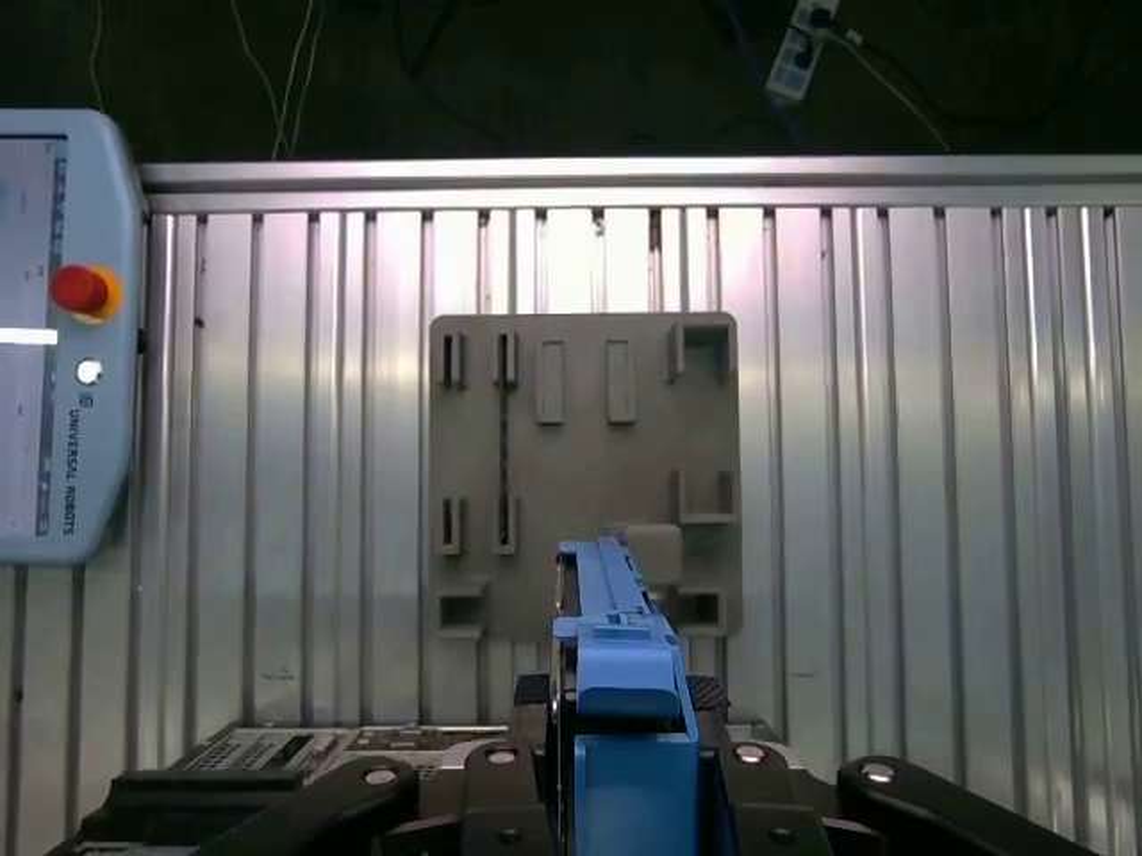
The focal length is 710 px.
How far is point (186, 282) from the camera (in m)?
0.493
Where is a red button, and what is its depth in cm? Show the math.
Pixel: (81, 293)
Opposite edges: (80, 266), (80, 312)
Size in the image = 312 − 266 = 46 px
Actual size ≈ 2.9 cm
Distance = focal length × actual size ÷ size in the image = 710 × 2.9 ÷ 46 = 44.8 cm
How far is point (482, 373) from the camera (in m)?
0.480
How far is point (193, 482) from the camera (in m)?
0.486
